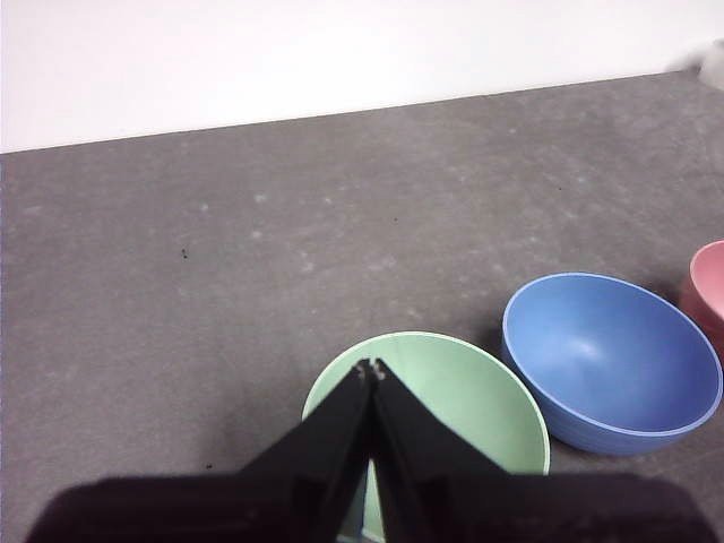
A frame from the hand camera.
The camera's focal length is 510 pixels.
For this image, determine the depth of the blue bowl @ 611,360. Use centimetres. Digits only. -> 43.3
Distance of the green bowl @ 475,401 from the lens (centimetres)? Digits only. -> 36.7
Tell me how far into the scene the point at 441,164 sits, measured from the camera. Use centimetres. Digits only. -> 70.1
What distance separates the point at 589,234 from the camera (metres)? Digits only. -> 0.591
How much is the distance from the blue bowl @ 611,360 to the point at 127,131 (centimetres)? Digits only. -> 66.9
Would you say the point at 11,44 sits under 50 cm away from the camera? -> no
